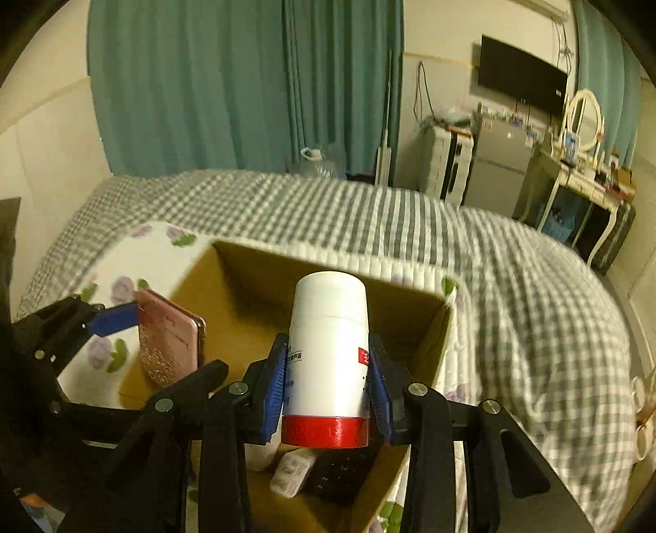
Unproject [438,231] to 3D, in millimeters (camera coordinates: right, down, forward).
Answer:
(177, -70, 373)

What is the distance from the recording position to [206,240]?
38.9 cm

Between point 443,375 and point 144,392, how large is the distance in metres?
0.295

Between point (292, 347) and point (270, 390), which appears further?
point (292, 347)

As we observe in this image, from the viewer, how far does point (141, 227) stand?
1.150ft

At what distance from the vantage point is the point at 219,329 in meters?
0.271

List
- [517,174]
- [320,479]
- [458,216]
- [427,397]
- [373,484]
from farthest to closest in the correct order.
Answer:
1. [517,174]
2. [458,216]
3. [320,479]
4. [373,484]
5. [427,397]

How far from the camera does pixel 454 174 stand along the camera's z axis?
1387 millimetres

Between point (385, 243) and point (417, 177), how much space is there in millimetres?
1817

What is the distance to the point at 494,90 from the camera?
1.143m

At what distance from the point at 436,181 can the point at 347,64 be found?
1160 millimetres

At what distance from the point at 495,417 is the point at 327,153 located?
201.6 centimetres

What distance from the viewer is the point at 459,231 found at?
0.370 metres

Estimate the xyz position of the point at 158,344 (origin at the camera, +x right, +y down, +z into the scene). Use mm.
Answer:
(-107, 43, 129)

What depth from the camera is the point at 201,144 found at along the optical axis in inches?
43.80

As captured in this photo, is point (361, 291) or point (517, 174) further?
point (517, 174)

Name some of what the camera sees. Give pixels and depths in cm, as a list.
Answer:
- grey checked blanket (513,287): 27.1 cm
- cardboard box (263,267): 23.4 cm

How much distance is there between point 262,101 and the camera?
1.466m
